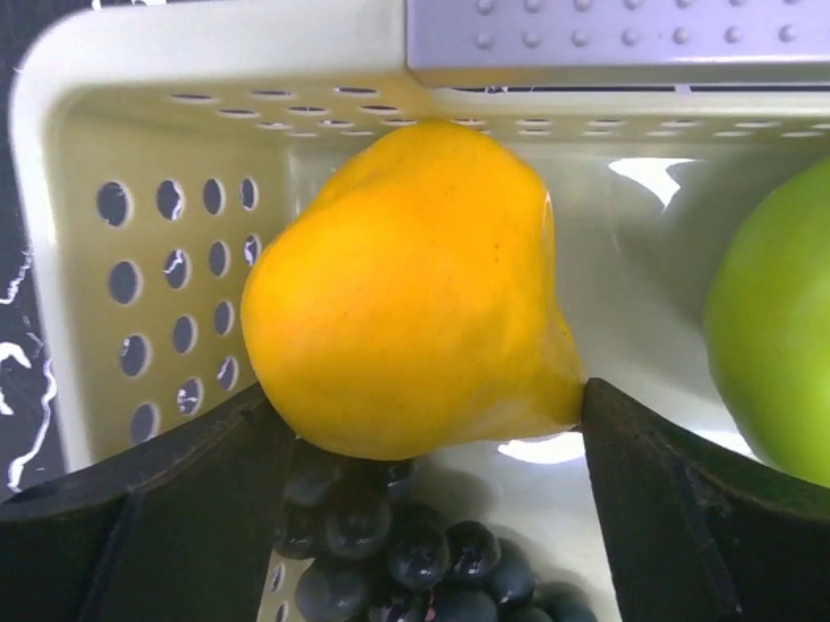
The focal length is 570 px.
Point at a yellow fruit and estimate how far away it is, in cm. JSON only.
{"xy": [409, 337], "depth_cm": 9.7}
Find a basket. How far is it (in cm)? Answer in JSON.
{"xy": [194, 106], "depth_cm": 10.1}
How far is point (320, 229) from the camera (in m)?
0.099
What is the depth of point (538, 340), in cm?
11.3
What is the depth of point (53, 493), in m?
0.075
